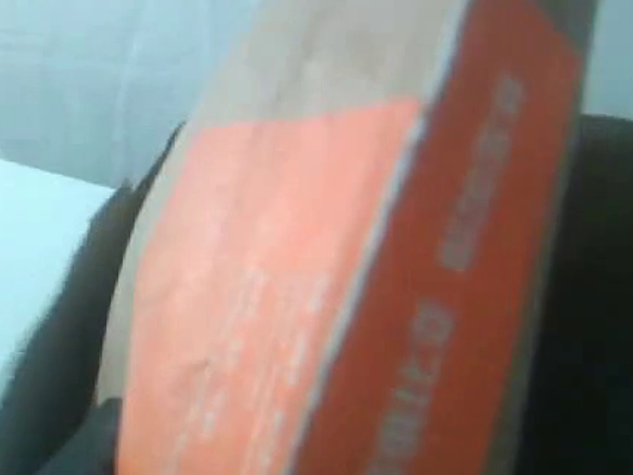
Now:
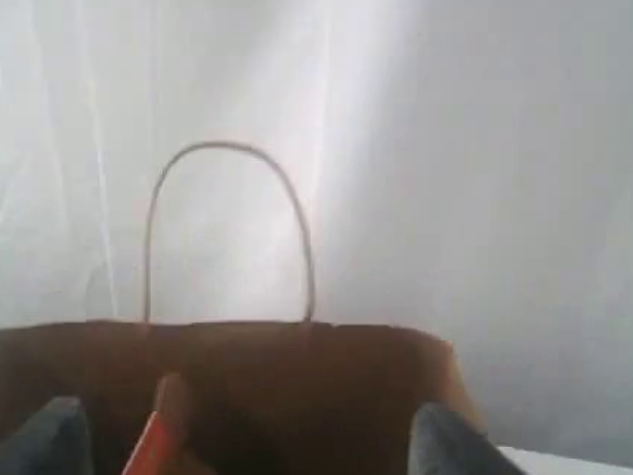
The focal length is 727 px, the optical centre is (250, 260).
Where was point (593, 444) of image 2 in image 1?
out of view
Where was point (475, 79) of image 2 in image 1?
out of view
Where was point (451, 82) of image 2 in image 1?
out of view
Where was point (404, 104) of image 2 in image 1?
out of view
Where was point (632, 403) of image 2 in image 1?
out of view
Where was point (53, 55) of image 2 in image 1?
out of view
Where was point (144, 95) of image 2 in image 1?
out of view
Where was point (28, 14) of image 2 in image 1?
out of view
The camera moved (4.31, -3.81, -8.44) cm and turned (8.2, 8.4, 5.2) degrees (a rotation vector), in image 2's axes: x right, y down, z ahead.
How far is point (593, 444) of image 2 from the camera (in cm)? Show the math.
Match in image 1: out of view, so can't triangulate
Depth by eye: about 69.7 cm
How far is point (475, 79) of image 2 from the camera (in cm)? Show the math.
Match in image 1: out of view, so can't triangulate
Depth by eye: about 55.0 cm
